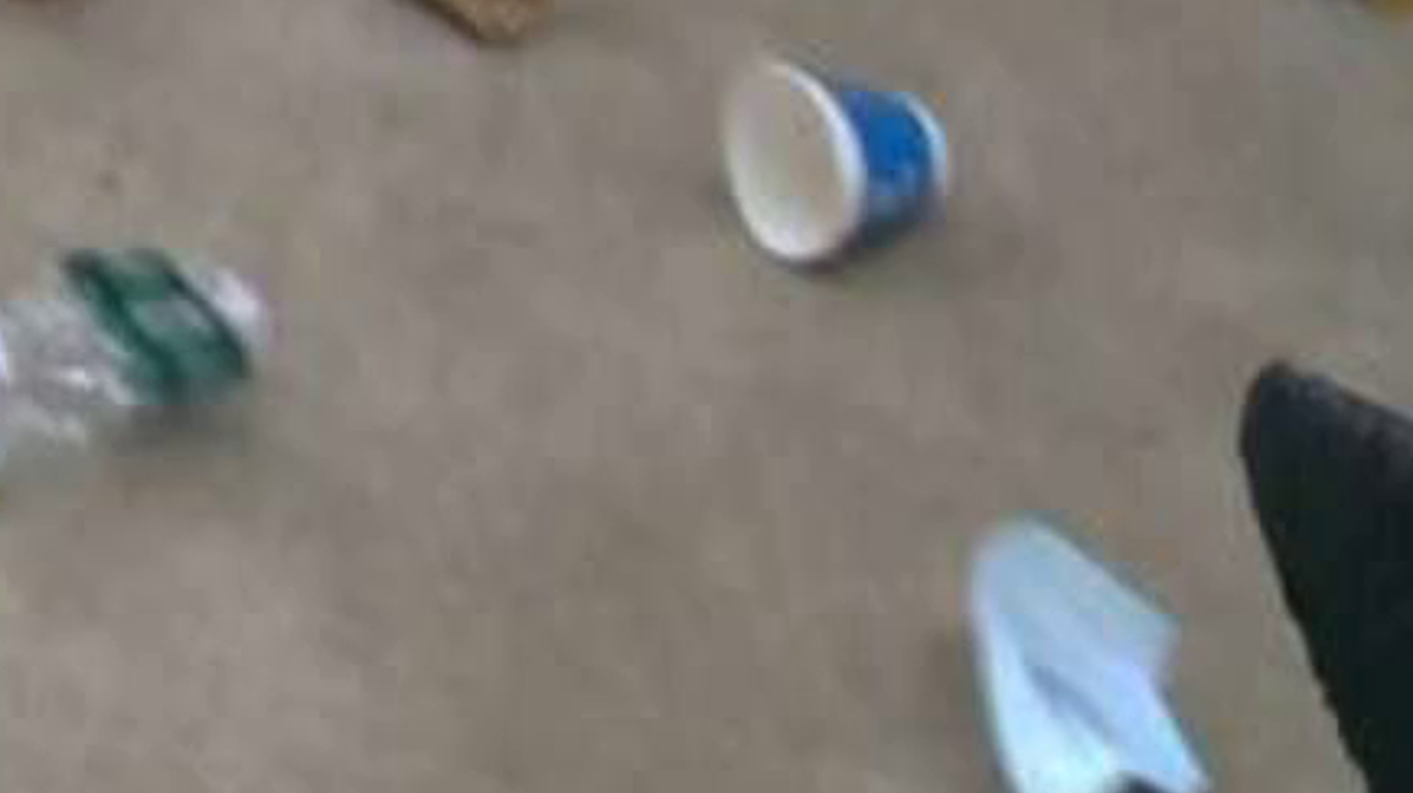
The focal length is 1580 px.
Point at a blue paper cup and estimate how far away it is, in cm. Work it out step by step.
Pixel: (840, 164)
Edge pixels: (727, 147), (935, 201)
Size in the image = √((935 − 727)² + (201 − 147)²) = 215 px
Real size ≈ 12.1 cm
Distance = focal length × real size / size in the image = 1580 × 12.1 / 215 = 88.9 cm
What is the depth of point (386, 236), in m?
0.856
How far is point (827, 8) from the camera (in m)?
1.118
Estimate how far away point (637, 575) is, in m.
0.698
